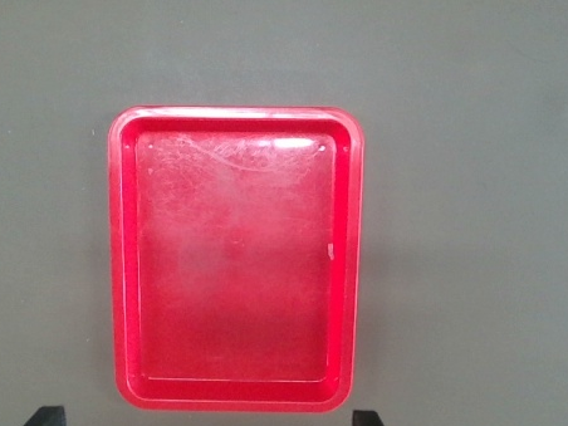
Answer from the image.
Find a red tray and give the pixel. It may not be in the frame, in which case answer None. column 235, row 279
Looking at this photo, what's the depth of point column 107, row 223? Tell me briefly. The camera is separated from point column 107, row 223 by 0.533 meters.
